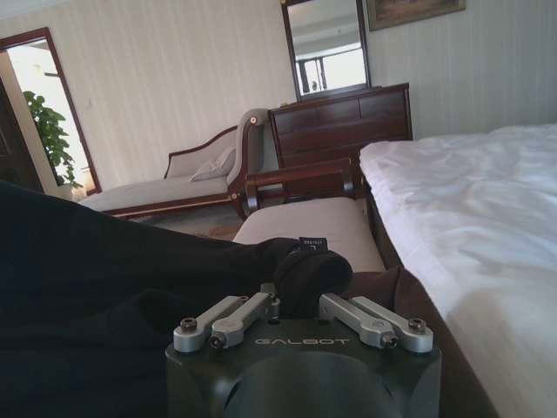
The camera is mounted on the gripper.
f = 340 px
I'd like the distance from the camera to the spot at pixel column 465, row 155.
0.98m, roughly.

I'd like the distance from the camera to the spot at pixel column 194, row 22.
3.23m, roughly.

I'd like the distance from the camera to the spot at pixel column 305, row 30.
3.10m, roughly.

